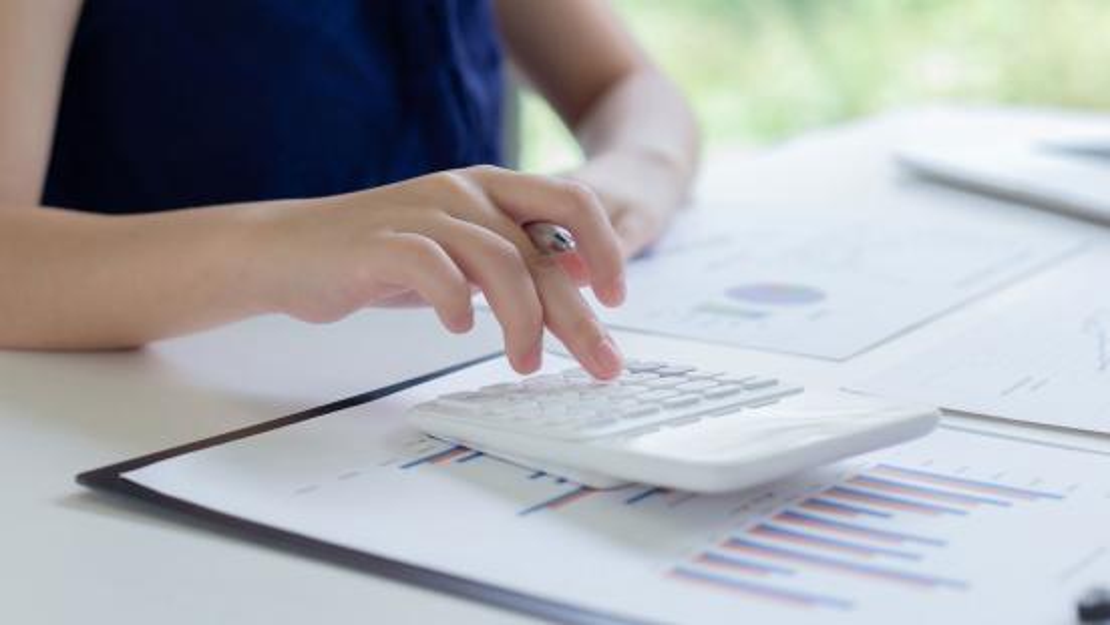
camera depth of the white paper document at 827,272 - 1.19 m
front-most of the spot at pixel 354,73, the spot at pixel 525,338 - the spot at pixel 525,338
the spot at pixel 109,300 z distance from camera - 1.04 m
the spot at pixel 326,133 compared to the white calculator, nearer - the white calculator
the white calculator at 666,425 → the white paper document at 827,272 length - 0.33 m
